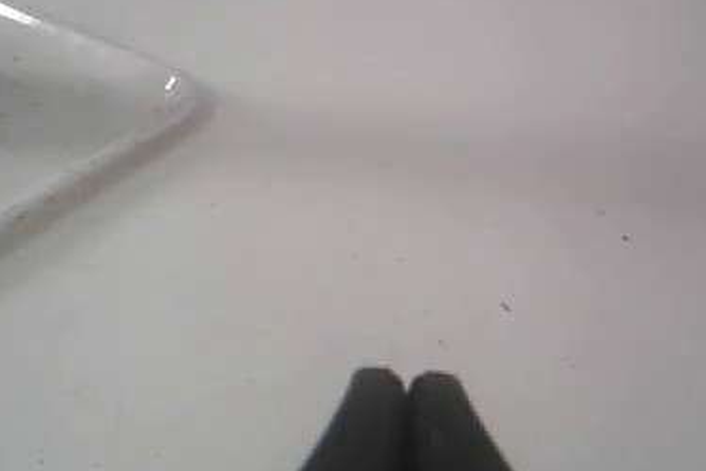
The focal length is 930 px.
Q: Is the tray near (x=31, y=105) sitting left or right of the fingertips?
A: Left.
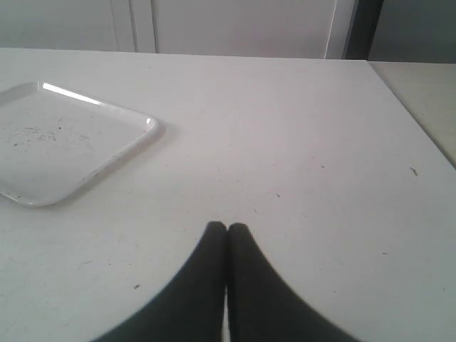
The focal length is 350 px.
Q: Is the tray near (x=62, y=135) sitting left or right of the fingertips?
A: Left.
